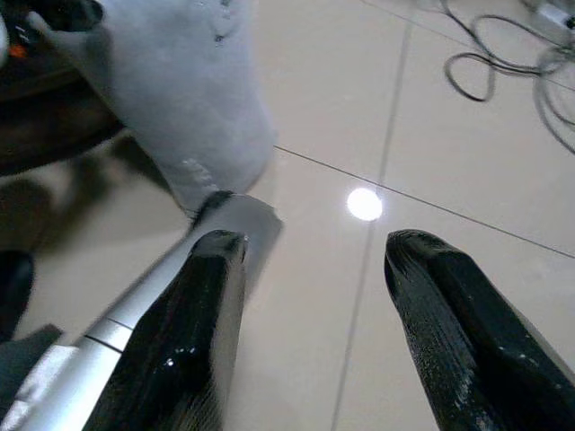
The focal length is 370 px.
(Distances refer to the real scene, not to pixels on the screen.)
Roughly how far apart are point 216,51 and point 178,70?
5.8 centimetres

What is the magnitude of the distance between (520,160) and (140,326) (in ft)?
3.458

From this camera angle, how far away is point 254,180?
2.335 ft

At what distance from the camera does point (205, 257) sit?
75mm

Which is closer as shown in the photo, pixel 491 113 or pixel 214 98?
pixel 214 98

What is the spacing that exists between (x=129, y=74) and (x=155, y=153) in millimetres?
124

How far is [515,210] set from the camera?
85.6 centimetres

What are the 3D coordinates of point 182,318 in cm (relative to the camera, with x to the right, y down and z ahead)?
(-1.7, 1.8, 6.1)

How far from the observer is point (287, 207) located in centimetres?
73.0

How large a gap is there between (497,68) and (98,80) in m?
1.027

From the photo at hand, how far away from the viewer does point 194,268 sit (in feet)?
0.235

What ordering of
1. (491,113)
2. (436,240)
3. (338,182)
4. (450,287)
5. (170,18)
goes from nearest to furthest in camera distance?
(450,287) → (436,240) → (170,18) → (338,182) → (491,113)

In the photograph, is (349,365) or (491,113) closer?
(349,365)

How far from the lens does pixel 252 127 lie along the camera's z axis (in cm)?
59.4

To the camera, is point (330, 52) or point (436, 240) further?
point (330, 52)

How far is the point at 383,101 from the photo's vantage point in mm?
887

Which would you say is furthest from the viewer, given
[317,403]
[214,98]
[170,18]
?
[317,403]

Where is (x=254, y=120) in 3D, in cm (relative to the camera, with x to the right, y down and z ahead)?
(-5.2, -14.8, 59.5)

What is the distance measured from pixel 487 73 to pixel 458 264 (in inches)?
44.51

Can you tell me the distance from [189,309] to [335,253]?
2.181 feet

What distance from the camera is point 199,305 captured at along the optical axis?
65 mm

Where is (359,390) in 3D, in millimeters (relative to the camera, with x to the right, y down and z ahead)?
(127, 309, 636)

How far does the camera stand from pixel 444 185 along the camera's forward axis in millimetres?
838
